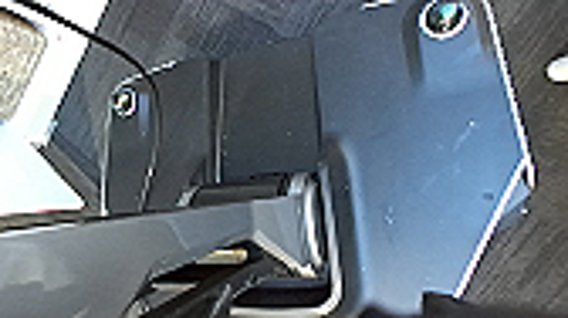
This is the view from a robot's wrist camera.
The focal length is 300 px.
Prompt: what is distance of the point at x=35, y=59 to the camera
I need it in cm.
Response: 84.3 centimeters

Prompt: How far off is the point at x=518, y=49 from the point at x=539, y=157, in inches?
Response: 8.4 inches

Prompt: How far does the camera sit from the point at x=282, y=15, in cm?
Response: 74.6 centimeters

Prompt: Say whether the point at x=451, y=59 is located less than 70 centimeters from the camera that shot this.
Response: yes

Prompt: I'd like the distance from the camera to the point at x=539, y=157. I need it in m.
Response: 0.557 meters

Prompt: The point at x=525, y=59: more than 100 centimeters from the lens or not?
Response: no

